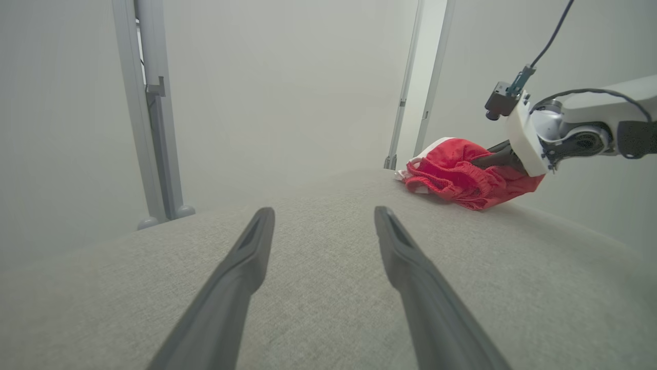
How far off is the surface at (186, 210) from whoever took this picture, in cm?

55.1 cm.

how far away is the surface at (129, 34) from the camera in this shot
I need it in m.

0.388 m.

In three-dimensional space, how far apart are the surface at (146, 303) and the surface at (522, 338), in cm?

24.0 cm.

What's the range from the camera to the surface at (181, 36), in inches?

17.7 in.

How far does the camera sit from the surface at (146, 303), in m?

0.154 m.

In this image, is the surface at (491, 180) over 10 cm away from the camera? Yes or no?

Yes.

